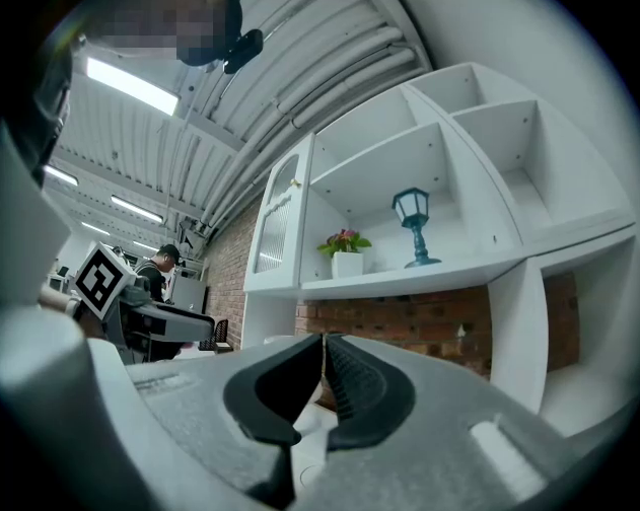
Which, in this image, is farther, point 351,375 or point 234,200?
point 234,200

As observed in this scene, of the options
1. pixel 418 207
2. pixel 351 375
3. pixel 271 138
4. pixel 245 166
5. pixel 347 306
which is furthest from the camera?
pixel 245 166

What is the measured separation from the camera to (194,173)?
1.843 meters

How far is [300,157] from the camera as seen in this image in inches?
21.21

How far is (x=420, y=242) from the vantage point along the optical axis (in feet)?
0.845

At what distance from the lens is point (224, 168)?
1816mm

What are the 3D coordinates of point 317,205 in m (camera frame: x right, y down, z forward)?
(-0.007, -0.160, 0.473)

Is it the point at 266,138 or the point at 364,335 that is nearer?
the point at 364,335

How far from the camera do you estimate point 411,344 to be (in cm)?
40.5

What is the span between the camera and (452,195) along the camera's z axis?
361mm

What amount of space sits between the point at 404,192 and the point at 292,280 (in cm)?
30.7

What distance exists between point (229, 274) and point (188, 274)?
208.3 cm

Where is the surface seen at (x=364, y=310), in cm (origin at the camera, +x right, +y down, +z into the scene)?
(16.7, 20.8, 54.4)

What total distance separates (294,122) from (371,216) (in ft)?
3.519

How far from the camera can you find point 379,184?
1.409 ft

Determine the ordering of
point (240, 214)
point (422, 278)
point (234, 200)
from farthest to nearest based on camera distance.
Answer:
point (240, 214) > point (234, 200) > point (422, 278)

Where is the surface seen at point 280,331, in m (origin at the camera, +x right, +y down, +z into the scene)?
(-0.165, 0.314, 0.589)

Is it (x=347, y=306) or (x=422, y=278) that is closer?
(x=422, y=278)

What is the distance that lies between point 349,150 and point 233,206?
1.962 meters

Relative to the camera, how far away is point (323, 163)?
561 millimetres

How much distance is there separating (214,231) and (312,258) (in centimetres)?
360.7

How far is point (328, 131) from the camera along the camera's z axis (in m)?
0.544

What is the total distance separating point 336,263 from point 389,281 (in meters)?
0.137
